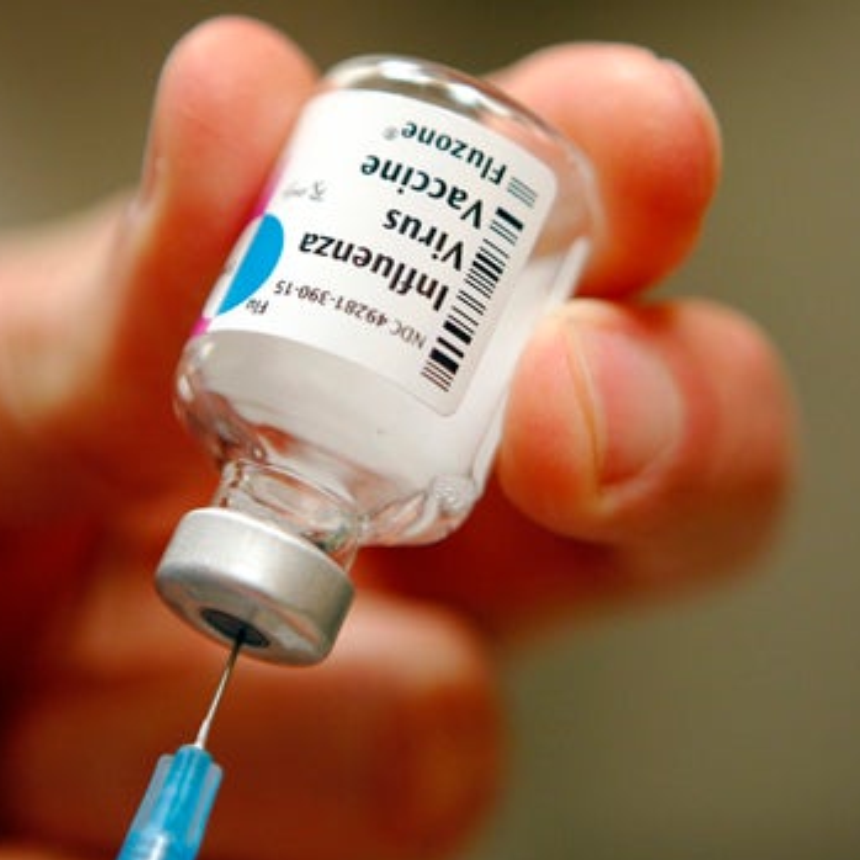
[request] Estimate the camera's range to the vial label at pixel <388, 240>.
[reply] Roughly 139 mm.
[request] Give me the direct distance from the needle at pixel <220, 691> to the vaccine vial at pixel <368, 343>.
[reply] I'd say 29 mm.
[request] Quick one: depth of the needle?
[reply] It's roughly 149 mm from the lens.
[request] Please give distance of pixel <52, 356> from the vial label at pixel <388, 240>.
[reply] ~56 mm
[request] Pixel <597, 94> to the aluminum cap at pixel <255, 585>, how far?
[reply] ~52 mm
